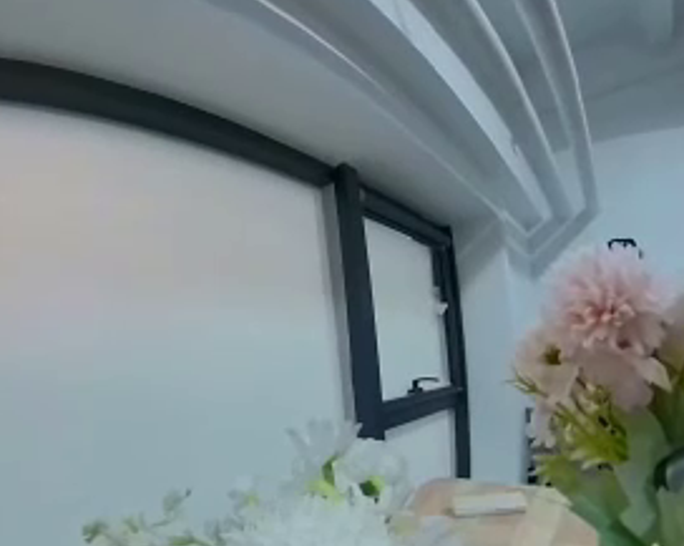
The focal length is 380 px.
Distance from camera to the spot at pixel column 8, row 157: does it exceed 1.2 feet? (yes/no)

yes

What distance separates the spot at pixel column 119, row 416 from the camera?

2.2 feet

Give the depth of the spot at pixel column 484, row 162 relative to the camera.

6.2 feet

Using depth, how far is the spot at pixel column 484, row 162 from the spot at pixel column 471, row 308?

2.3 feet

What's the distance to the spot at pixel column 119, row 237 from the camera position?

2.6 feet

distance camera the spot at pixel column 471, row 308

6.5 feet

how much farther is the spot at pixel column 514, row 466 compared to the spot at pixel column 343, row 318

1.3 feet

